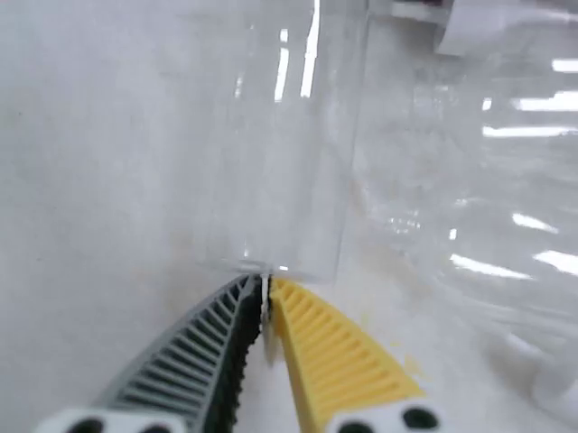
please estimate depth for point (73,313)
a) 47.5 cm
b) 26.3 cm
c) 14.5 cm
c)

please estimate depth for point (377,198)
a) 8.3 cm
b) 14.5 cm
b)

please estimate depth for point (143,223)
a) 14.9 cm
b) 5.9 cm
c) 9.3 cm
a)

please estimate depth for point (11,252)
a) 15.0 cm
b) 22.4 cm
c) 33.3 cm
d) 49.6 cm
a)

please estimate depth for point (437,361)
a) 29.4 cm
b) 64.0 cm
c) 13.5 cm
c)

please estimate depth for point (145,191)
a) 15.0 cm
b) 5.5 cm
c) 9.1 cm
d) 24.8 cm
a)

